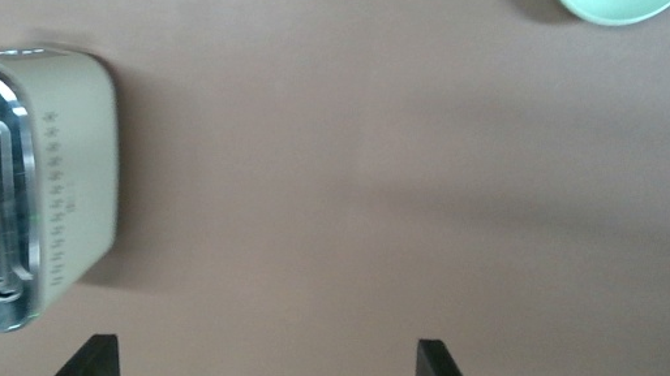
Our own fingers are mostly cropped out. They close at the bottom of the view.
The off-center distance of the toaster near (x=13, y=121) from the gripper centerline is 22.0 cm left.
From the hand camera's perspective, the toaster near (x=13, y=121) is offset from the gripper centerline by 8.5 cm up.
